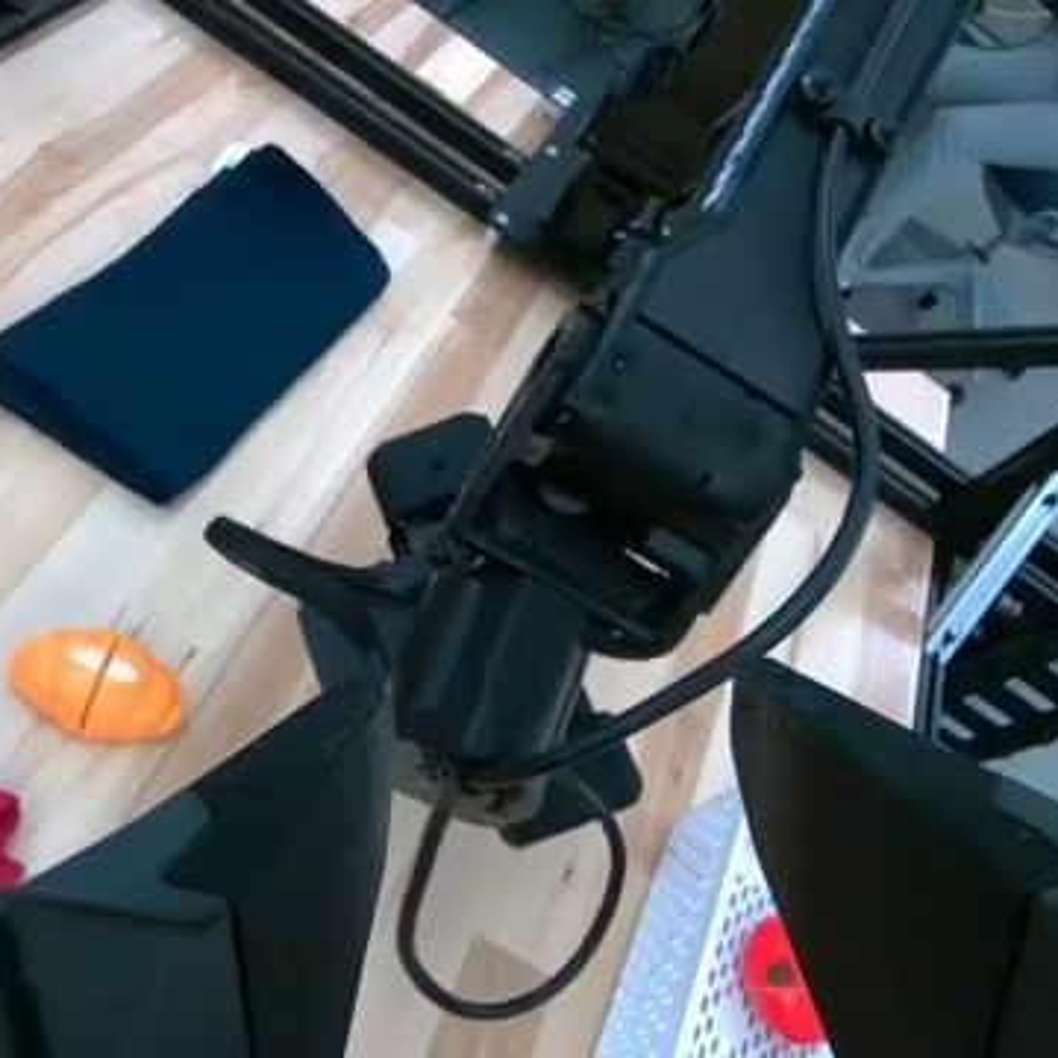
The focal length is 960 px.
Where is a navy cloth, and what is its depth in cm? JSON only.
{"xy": [157, 357], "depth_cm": 50.8}
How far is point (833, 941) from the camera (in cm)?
8.2
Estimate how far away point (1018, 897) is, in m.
0.06
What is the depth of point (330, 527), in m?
0.52
